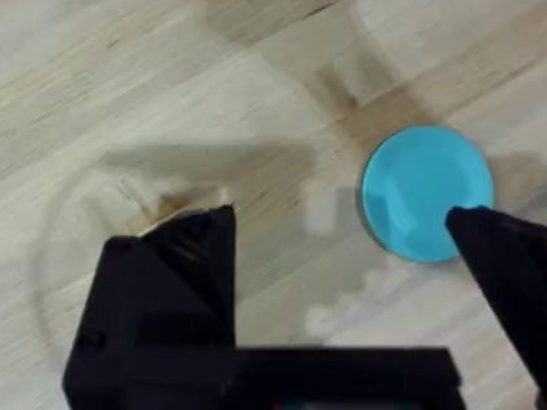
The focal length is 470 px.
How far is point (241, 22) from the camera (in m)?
0.397
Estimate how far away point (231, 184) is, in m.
0.391
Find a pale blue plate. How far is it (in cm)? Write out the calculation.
Position in the image: (426, 176)
Edges: (385, 245), (463, 138)
Size in pixels = √((463 − 385)² + (245 − 138)²) = 132 px
True size ≈ 11.5 cm
Distance = focal length × true size / size in pixels = 470 × 11.5 / 132 = 40.9 cm
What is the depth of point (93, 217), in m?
0.380
